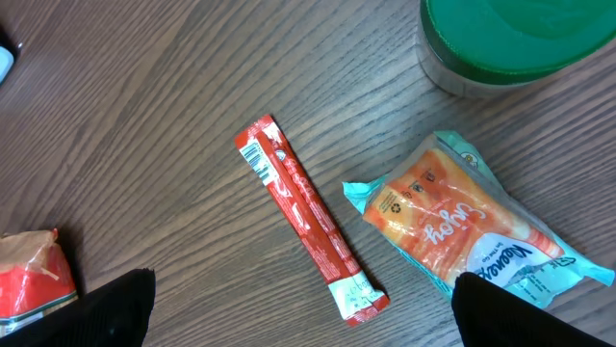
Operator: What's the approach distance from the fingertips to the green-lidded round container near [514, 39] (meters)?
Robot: About 0.041 m.
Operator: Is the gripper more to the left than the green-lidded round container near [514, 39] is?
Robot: yes
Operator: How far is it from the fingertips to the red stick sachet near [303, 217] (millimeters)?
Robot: About 121 mm from the red stick sachet near [303, 217].
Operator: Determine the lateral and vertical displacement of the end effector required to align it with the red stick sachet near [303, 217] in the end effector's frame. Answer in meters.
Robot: The in-plane displacement from the gripper axis to the red stick sachet near [303, 217] amounts to 0.002 m to the left and 0.047 m down.
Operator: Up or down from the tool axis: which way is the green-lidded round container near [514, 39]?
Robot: To aim directly at the green-lidded round container near [514, 39], the end effector must shift, in its own frame, up.
